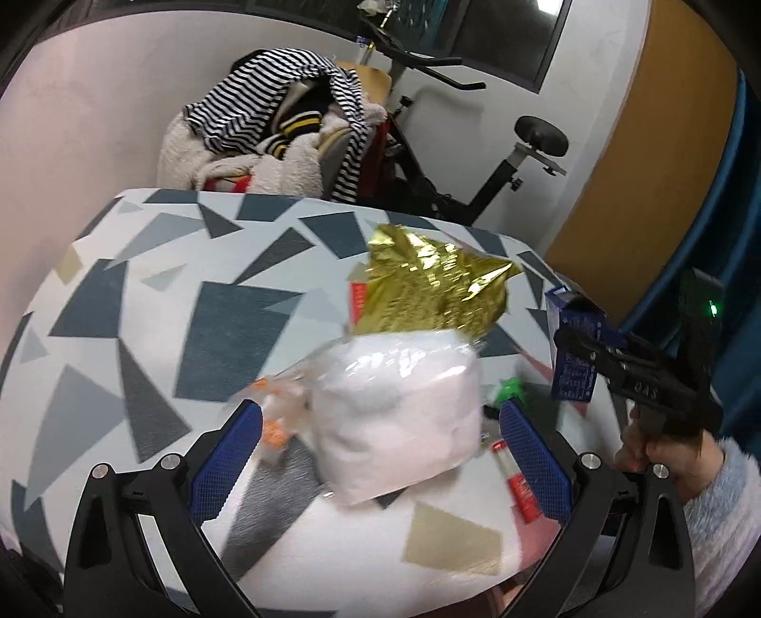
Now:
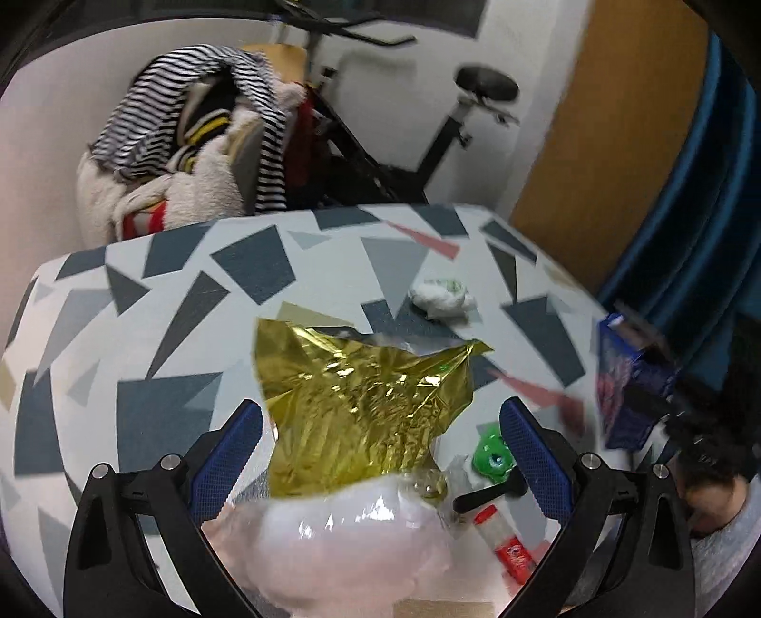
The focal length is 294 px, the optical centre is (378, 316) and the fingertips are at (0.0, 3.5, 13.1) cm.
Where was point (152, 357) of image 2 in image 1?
[240, 272]
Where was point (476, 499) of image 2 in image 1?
[496, 423]
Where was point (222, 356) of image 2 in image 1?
[303, 284]
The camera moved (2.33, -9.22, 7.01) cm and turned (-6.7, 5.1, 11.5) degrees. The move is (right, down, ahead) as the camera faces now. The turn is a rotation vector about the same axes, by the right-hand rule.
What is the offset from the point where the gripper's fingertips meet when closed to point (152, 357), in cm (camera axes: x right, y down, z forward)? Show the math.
Match in image 1: (240, 272)
Lens distortion: too large to triangulate
Depth: about 22.4 cm
Right of the camera: about -22.2 cm
Down from the camera: about 4.1 cm
Offset = (right, down, depth) - fingertips = (-22.2, 4.1, 22.4) - (0.0, 3.5, 13.1) = (-22.2, 0.6, 9.3) cm
Is that point where the fingertips would close? no
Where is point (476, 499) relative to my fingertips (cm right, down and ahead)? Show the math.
Match in image 1: (496, 423)
Lens distortion: too large to triangulate
Depth: about 16.8 cm
Right of the camera: about 6.9 cm
Down from the camera: about 12.9 cm
Offset = (right, down, depth) - fingertips = (6.9, 12.9, 16.8) - (0.0, 3.5, 13.1) = (6.9, 9.4, 3.7) cm
Is that point where the fingertips would close? no
